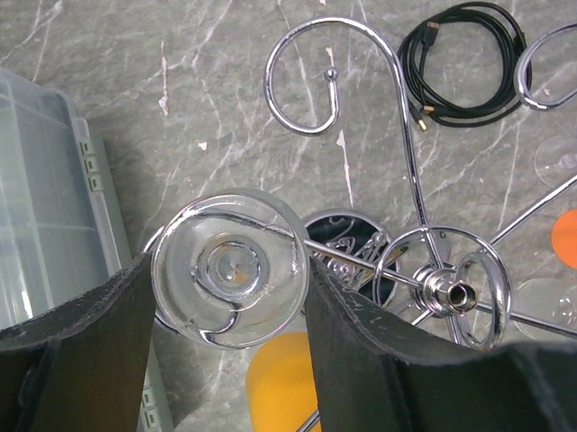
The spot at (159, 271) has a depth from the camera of 5.2 inches.
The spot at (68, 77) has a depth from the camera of 19.9 inches.
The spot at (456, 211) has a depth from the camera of 19.8 inches.
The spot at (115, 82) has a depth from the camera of 20.0 inches.
